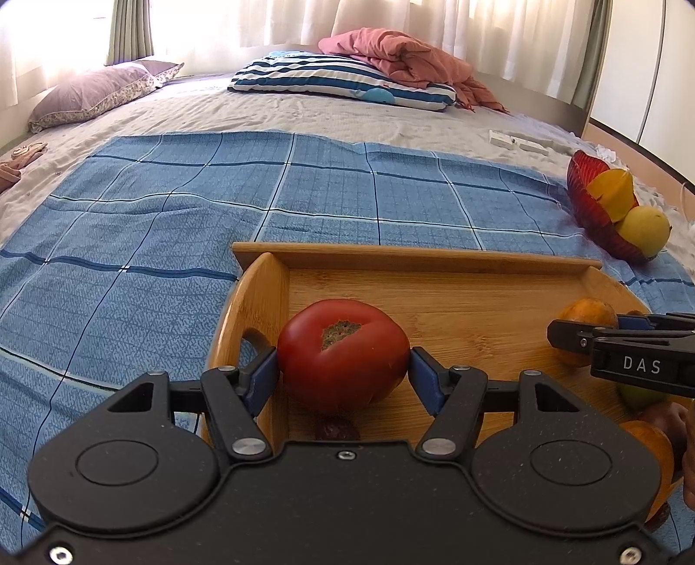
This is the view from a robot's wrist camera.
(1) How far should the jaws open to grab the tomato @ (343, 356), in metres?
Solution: 0.06 metres
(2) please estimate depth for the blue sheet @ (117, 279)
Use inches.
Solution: 8 inches
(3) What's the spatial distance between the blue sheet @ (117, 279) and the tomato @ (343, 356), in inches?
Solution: 8 inches
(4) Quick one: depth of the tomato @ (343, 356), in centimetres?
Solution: 13 centimetres
